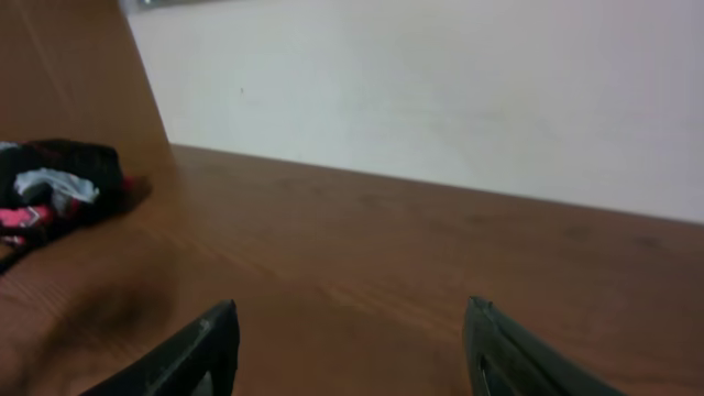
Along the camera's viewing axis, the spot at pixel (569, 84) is 52.2 centimetres out.
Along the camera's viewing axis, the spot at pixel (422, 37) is 59.3 centimetres out.
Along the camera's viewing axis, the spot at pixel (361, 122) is 72.2 centimetres out.
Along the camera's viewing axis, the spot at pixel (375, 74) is 66.1 centimetres out.
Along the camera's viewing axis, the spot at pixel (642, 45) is 46.4 centimetres out.
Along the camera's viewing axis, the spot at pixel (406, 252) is 51.7 centimetres out.
